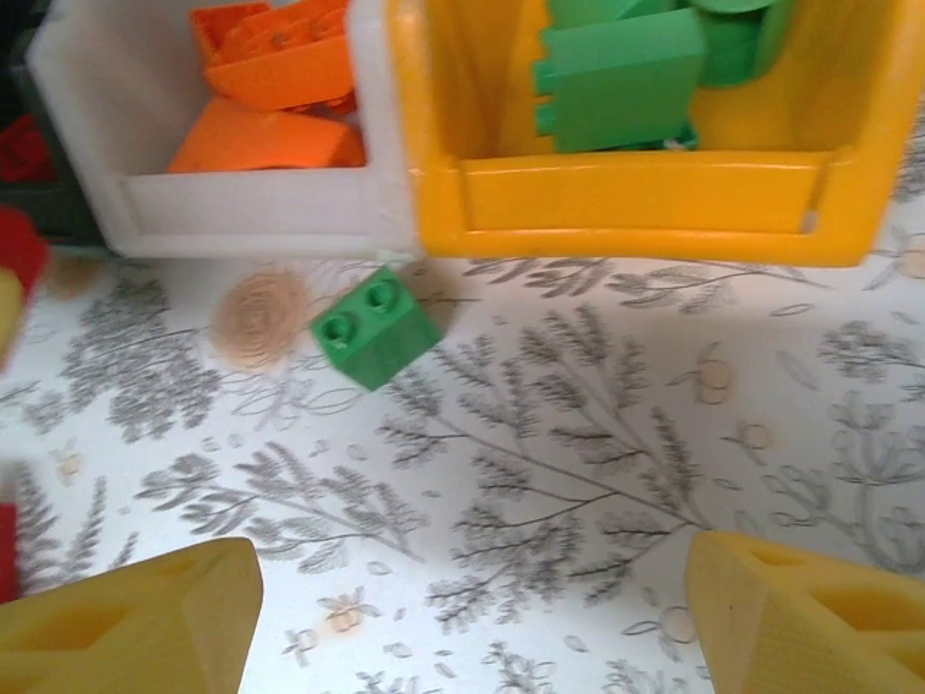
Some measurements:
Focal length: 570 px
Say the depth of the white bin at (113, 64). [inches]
7.6
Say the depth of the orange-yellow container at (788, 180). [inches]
5.4
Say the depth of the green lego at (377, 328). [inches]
6.6
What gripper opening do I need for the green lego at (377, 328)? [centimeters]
3.1
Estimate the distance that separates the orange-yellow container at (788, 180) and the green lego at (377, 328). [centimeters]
11.5
